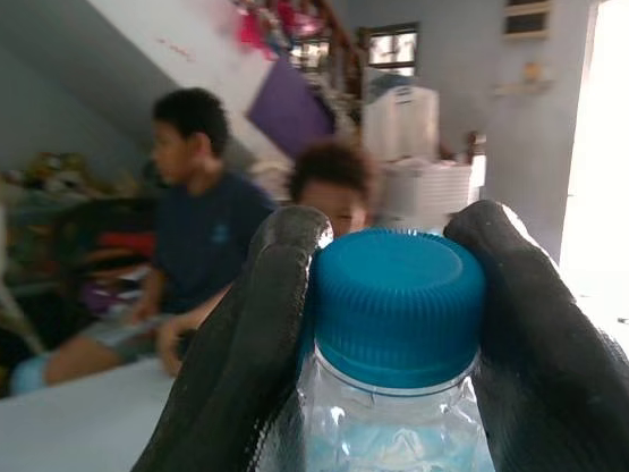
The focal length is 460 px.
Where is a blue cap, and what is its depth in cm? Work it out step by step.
Location: (399, 294)
Edge pixels: (317, 302), (481, 318)
Size in pixels = √((481 - 317)² + (318 - 302)²) = 165 px
Actual size ≈ 2.6 cm
Distance = focal length · actual size / size in pixels = 460 · 2.6 / 165 = 7.2 cm
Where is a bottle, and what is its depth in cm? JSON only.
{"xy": [389, 402], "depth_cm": 7.4}
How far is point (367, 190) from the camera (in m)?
0.897
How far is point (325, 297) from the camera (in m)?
0.072
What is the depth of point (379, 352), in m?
0.068
